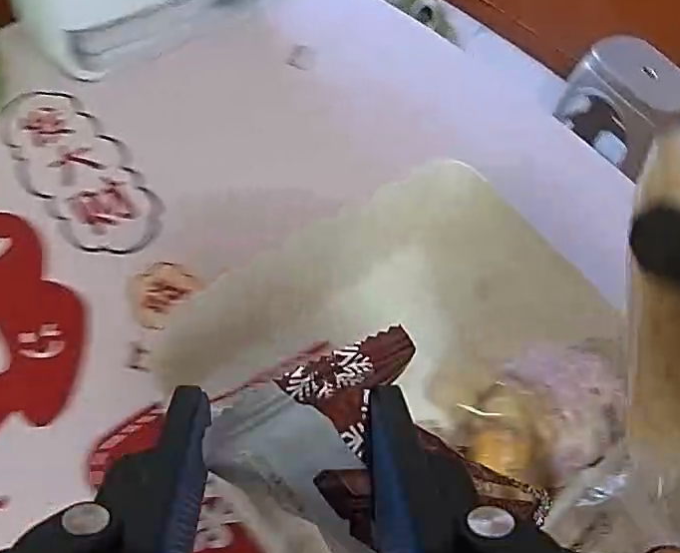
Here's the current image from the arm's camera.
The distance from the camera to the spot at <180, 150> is 490 mm.
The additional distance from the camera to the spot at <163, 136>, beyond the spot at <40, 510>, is 182 mm.
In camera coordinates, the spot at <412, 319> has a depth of 424 mm.
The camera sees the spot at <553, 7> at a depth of 1747 mm.
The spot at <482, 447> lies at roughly 332 mm from the camera.
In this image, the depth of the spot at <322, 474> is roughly 136 mm.
